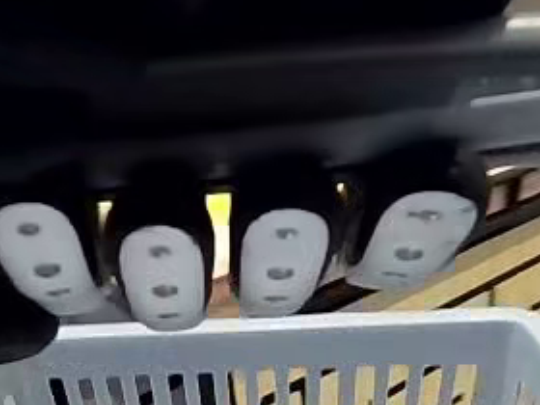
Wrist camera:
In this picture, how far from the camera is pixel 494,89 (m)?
Roughly 0.070 meters from the viewpoint.
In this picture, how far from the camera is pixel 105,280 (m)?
Roughly 0.083 meters from the viewpoint.
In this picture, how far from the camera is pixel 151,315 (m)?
Roughly 0.086 meters from the viewpoint.
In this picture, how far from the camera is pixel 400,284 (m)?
Roughly 0.093 meters from the viewpoint.
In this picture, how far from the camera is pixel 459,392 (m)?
Roughly 0.328 meters from the viewpoint.
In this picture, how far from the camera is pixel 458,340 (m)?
Roughly 0.275 meters from the viewpoint.
